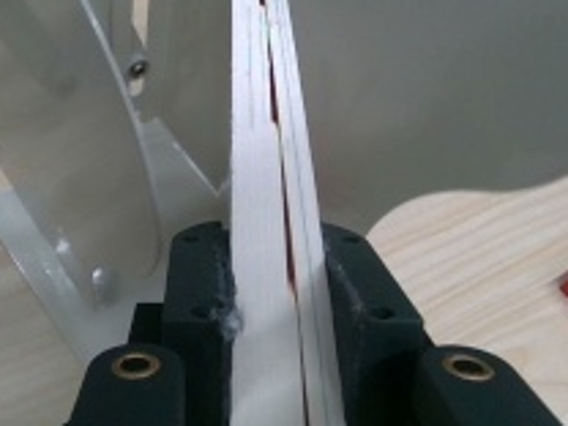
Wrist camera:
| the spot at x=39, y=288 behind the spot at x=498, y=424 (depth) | 0.15 m |
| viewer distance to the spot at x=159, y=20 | 0.21 m |
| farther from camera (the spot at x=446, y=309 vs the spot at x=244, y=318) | the spot at x=446, y=309 |
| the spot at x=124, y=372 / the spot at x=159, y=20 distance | 0.17 m |
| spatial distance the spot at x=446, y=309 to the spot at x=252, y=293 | 0.18 m |
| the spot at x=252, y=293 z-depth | 0.09 m |
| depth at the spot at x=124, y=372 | 0.07 m |
